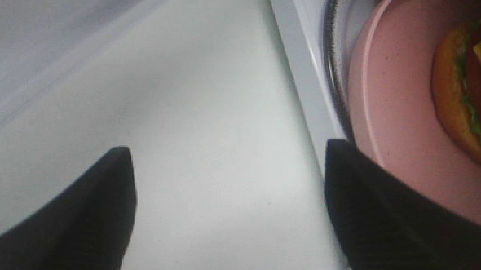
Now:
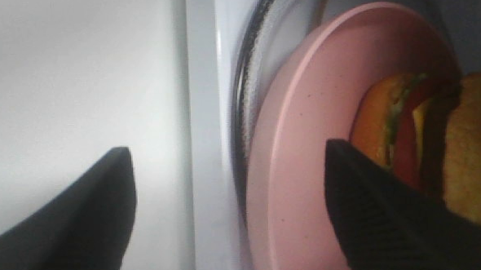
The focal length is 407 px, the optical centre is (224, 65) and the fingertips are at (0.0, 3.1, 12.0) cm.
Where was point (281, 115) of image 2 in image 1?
[363, 78]
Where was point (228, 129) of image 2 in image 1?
[328, 93]
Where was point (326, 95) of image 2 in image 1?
[402, 54]
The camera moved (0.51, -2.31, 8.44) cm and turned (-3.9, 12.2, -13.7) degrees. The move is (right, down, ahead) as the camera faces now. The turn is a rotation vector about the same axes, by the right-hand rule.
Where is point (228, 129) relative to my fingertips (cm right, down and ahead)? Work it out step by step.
Same point in image 1: (328, 93)
Lens distortion: small
Without the rotation = (328, 93) rotated by (3.9, -12.2, 13.7) degrees = (234, 78)
Disparity in y = 78 - 129 = -51 px
Pixels from centre = 78 - 65 = 13 px
Depth = (focal length · move down - pixels from centre · move ahead) / disparity = (407 · (-2.31) - 13 · 8.44) / (-51) = (-940.17 - 109.72) / (-51) = -1049.89 / (-51) = 20.6 cm
Right of the camera = (x - centre x) · depth / focal length = (228 - 224) · 20.6 / 407 = 0.2 cm
Down from the camera = (y - centre y) · depth / focal length = (129 - 65) · 20.6 / 407 = 3.2 cm
From the fingertips = (right, down, depth) - fingertips = (0.2, 3.2, 20.6) - (0.0, 3.1, 12.0) = (0.2, 0.1, 8.6) cm
Would the fingertips close on that exact spot? no
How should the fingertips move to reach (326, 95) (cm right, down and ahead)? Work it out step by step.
Same point in image 1: (402, 54)
Lens distortion: small
Without the rotation = (402, 54) rotated by (3.9, -12.2, 13.7) degrees = (308, 58)
Disparity in y = 58 - 95 = -37 px
Pixels from centre = 58 - 65 = -7 px
Depth = (focal length · move down - pixels from centre · move ahead) / disparity = (407 · (-2.31) - (-7) · 8.44) / (-37) = (-940.17 - (-59.08)) / (-37) = -881.09 / (-37) = 23.8 cm
Right of the camera = (x - centre x) · depth / focal length = (326 - 224) · 23.8 / 407 = 6.0 cm
Down from the camera = (y - centre y) · depth / focal length = (95 - 65) · 23.8 / 407 = 1.8 cm
From the fingertips = (right, down, depth) - fingertips = (6.0, 1.8, 23.8) - (0.0, 3.1, 12.0) = (6.0, -1.3, 11.8) cm
Would the fingertips close on that exact spot? no
